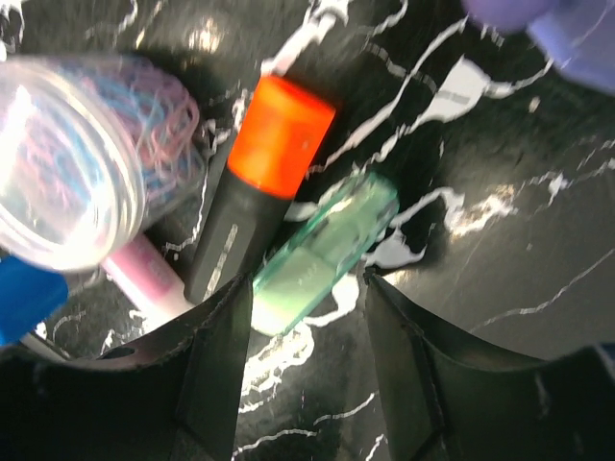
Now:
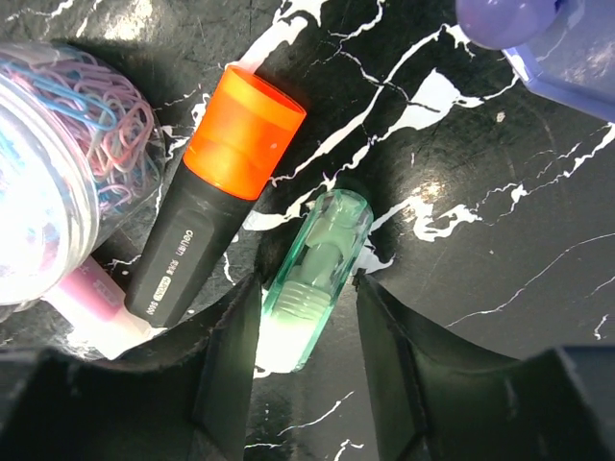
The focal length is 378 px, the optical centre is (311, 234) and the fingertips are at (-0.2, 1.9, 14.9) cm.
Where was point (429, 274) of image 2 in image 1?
[462, 267]
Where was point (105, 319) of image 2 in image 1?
[154, 299]
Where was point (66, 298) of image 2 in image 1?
[122, 275]
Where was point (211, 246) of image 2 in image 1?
[255, 239]
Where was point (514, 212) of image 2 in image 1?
[553, 205]
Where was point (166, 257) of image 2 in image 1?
[216, 251]
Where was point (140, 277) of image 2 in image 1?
[196, 268]
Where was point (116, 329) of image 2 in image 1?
[166, 308]
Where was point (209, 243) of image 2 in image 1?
[253, 237]
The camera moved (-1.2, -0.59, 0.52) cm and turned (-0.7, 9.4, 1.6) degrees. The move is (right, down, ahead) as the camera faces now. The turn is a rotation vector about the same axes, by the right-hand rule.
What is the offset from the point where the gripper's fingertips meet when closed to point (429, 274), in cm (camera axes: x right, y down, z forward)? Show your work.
Match in image 1: (462, 267)
Lens distortion: small
Corrected for the turn = (462, 267) rotated by (0.7, -9.4, -1.6) degrees = (395, 258)
Disparity in x = 395 − 429 = -34 px
Pixels from centre = 395 − 311 = 84 px
Depth = (focal length × move right − pixels from centre × move ahead) / disparity = (378 × (-1.2) − 84 × 0.52) / (-34) = (-453.6 − 43.68) / (-34) = -497.28 / (-34) = 14.6 cm
Right of the camera = (x − centre x) × depth / focal length = (429 − 311) × 14.6 / 378 = 4.6 cm
Down from the camera = (y − centre y) × depth / focal length = (274 − 234) × 14.6 / 378 = 1.5 cm
Offset = (right, down, depth) − fingertips = (4.6, 1.5, 14.6) − (-0.2, 1.9, 14.9) = (4.8, -0.4, -0.3) cm
Would the fingertips close on that exact spot? maybe
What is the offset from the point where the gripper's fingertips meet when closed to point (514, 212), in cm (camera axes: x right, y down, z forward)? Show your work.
Match in image 1: (553, 205)
Lens distortion: small
Corrected for the turn = (553, 205) rotated by (0.7, -9.4, -1.6) degrees = (473, 198)
Disparity in x = 473 − 514 = -41 px
Pixels from centre = 473 − 311 = 162 px
Depth = (focal length × move right − pixels from centre × move ahead) / disparity = (378 × (-1.2) − 162 × 0.52) / (-41) = (-453.6 − 84.24) / (-41) = -537.84 / (-41) = 13.1 cm
Right of the camera = (x − centre x) × depth / focal length = (514 − 311) × 13.1 / 378 = 7.0 cm
Down from the camera = (y − centre y) × depth / focal length = (212 − 234) × 13.1 / 378 = -0.8 cm
Offset = (right, down, depth) − fingertips = (7.0, -0.8, 13.1) − (-0.2, 1.9, 14.9) = (7.2, -2.7, -1.8) cm
Would the fingertips close on that exact spot? no
